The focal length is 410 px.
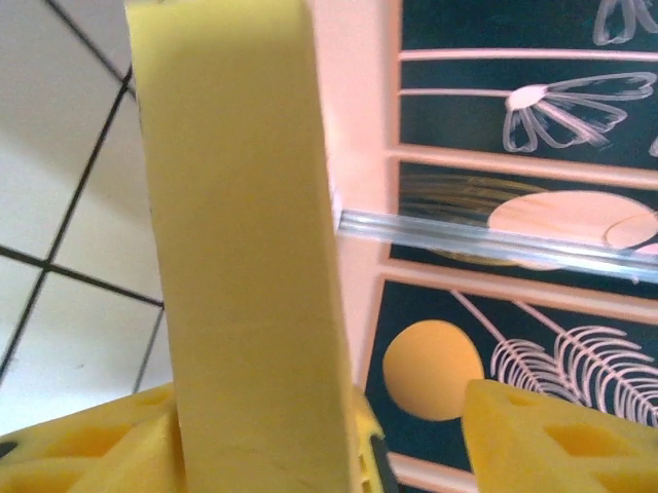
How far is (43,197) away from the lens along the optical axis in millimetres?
176

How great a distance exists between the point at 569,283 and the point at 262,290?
843 mm

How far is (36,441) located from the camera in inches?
2.52

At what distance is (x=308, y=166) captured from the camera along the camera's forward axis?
0.198 ft

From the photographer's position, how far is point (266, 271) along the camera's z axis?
0.206 ft

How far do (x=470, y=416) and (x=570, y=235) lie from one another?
753 mm

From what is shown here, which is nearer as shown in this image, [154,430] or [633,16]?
[154,430]

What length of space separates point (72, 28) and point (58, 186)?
6.9cm

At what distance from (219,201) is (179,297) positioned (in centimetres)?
1.7

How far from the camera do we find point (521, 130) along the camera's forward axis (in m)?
0.48

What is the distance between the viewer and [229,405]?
0.216 ft

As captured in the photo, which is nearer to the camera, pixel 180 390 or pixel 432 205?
pixel 180 390

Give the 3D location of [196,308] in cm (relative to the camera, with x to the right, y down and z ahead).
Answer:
(-2.0, 0.9, 6.4)

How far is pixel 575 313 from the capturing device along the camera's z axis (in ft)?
2.44

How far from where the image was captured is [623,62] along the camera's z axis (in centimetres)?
36.4

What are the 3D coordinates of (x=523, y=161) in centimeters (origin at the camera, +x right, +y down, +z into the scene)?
(26.4, -11.7, 54.2)

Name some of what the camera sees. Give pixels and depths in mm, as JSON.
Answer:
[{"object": "paper box", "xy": [242, 236], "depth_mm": 61}]

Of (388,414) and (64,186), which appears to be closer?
(64,186)
